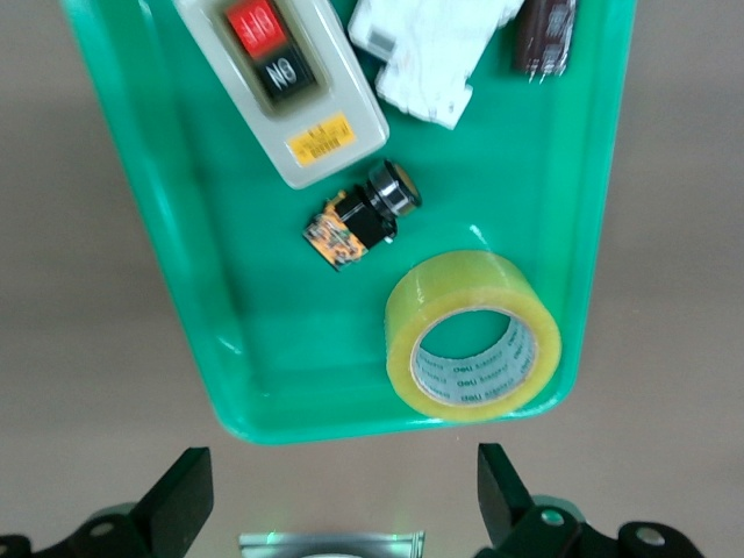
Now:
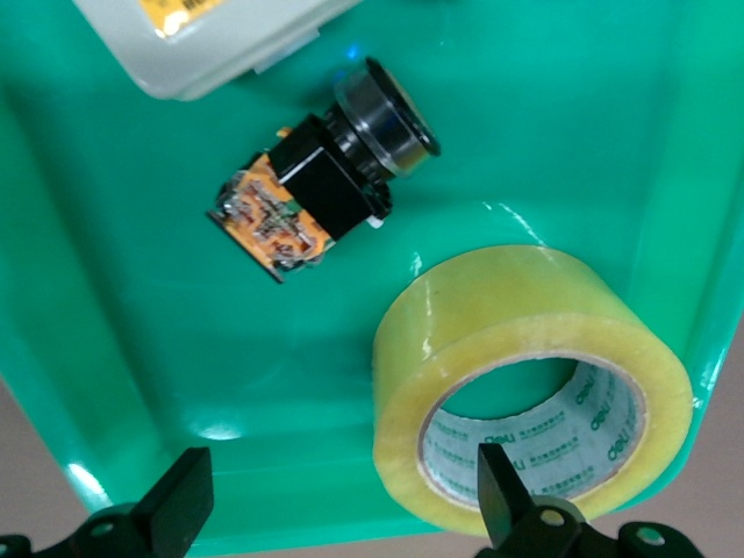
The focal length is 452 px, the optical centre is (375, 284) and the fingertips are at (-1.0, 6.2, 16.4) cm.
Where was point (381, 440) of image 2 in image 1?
[390, 358]
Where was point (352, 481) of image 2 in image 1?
[370, 399]
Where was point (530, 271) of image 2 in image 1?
[472, 264]
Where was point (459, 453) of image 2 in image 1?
[437, 375]
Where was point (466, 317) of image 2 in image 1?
[436, 289]
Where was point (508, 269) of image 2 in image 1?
[460, 263]
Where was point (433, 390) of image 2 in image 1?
[419, 327]
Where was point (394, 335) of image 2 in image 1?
[398, 301]
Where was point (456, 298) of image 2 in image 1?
[431, 279]
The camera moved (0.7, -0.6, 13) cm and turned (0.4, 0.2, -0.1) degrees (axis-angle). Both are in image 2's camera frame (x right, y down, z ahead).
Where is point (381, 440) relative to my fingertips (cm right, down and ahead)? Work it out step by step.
Same point in image 1: (390, 358)
Lens distortion: small
Without the rotation = (390, 358) rotated by (-0.4, -0.2, 0.1) degrees = (388, 361)
Shift in y = 361 − 440 = -79 px
Pixels from centre = 361 − 284 = 77 px
Depth = (focal length × move down − pixels from centre × move ahead) / shift = (452 × (-0.6) − 77 × 13) / (-79) = (-271.2 − 1001) / (-79) = -1272.2 / (-79) = 16.1 cm
Right of the camera = (x − centre x) × depth / focal length = (381 − 375) × 16.1 / 452 = 0.2 cm
Down from the camera = (y − centre y) × depth / focal length = (440 − 284) × 16.1 / 452 = 5.6 cm
From the fingertips = (right, down, depth) − fingertips = (0.2, 5.6, 16.1) − (-1.0, 6.2, 16.4) = (1.2, -0.6, -0.3) cm
Between the fingers? yes
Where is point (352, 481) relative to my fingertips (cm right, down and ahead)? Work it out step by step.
Same point in image 1: (370, 399)
Lens distortion: small
Without the rotation = (370, 399) rotated by (-0.4, -0.2, 0.1) degrees = (368, 402)
Shift in y = 402 − 481 = -79 px
Pixels from centre = 402 − 284 = 118 px
Depth = (focal length × move down − pixels from centre × move ahead) / shift = (452 × (-0.6) − 118 × 13) / (-79) = (-271.2 − 1534) / (-79) = -1805.2 / (-79) = 22.9 cm
Right of the camera = (x − centre x) × depth / focal length = (352 − 375) × 22.9 / 452 = -1.2 cm
Down from the camera = (y − centre y) × depth / focal length = (481 − 284) × 22.9 / 452 = 10.0 cm
From the fingertips = (right, down, depth) − fingertips = (-1.2, 10.0, 22.9) − (-1.0, 6.2, 16.4) = (-0.2, 3.8, 6.5) cm
Between the fingers? no
